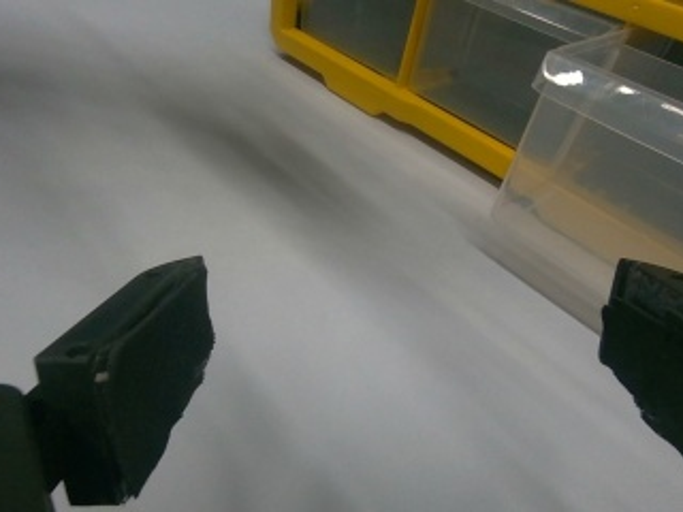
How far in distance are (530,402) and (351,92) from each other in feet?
0.823

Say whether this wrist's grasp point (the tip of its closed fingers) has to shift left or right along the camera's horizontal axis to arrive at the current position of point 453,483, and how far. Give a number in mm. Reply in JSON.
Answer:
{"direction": "right", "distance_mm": 23}

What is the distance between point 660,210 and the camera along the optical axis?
16.1cm

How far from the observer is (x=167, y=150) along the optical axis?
262 millimetres

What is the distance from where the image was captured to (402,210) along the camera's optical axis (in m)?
0.256

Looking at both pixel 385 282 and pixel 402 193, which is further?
pixel 402 193

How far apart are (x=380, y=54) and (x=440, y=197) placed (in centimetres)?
12.3

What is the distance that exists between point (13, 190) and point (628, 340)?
250 millimetres

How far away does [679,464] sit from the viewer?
0.540 feet

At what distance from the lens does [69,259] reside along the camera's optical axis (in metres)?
0.193

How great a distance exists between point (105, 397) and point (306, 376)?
0.112 m

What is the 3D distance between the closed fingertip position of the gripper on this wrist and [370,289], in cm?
9.6

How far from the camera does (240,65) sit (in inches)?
14.47

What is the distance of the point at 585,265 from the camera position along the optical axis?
0.193 meters

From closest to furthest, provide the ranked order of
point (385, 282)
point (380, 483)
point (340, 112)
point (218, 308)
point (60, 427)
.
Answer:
1. point (60, 427)
2. point (380, 483)
3. point (218, 308)
4. point (385, 282)
5. point (340, 112)

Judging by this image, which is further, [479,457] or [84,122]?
[84,122]

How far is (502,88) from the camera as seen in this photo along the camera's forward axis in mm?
269

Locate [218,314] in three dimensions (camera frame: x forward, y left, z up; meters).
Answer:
(0.184, 0.048, -0.023)

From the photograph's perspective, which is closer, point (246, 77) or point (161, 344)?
point (161, 344)

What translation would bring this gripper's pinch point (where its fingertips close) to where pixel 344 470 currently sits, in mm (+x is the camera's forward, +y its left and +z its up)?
(34, 12, -61)

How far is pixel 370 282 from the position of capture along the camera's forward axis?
210 millimetres

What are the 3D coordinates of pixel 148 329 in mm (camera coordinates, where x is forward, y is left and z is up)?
(71, 29, -11)

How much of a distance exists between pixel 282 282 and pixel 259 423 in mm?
65

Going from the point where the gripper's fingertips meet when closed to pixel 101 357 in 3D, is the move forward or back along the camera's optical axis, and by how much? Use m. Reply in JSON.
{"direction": "back", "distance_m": 0.050}

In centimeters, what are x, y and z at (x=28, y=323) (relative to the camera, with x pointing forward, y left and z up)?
(16.8, 11.1, -2.4)

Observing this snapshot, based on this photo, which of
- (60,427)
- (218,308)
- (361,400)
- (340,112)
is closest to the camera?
(60,427)

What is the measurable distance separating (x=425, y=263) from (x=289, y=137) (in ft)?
0.422
